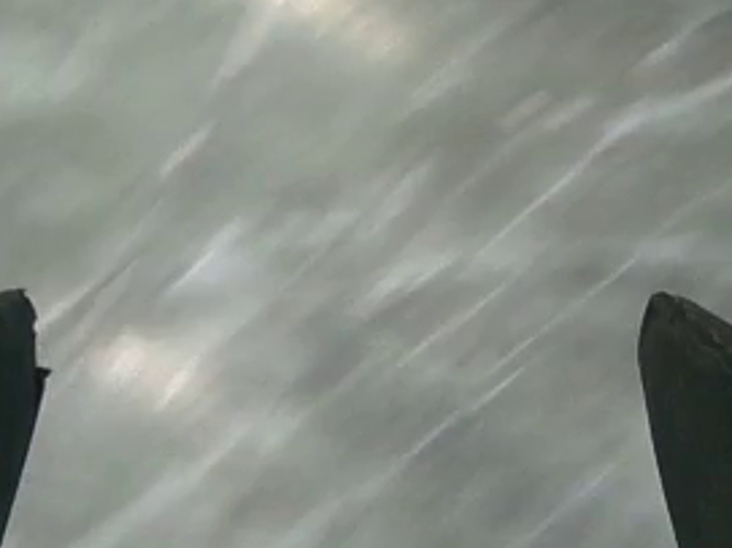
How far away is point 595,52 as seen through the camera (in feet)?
0.832

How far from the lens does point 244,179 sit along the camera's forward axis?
0.267 metres

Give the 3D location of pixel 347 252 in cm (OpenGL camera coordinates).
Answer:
(-0.5, 0.6, -26.6)

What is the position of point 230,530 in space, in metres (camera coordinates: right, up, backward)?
(-0.035, -0.065, -0.277)

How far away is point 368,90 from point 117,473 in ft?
0.387

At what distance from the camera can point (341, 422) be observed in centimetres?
27.1

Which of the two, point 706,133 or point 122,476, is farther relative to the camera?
point 122,476

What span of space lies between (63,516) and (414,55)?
5.90 inches

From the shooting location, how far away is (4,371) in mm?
138

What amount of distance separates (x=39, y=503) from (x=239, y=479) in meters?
0.054

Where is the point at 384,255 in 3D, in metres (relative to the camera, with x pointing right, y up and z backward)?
(0.005, 0.005, -0.265)

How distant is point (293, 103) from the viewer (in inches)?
10.36

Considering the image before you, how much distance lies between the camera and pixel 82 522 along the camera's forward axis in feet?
0.924

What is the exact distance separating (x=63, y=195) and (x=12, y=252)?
0.020m

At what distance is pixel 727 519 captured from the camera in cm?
11.3

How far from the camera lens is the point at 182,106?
0.873ft

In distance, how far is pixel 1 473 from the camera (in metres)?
0.138

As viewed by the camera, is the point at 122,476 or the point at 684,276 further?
the point at 122,476

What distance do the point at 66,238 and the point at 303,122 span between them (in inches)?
2.70

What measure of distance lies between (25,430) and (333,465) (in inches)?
5.28
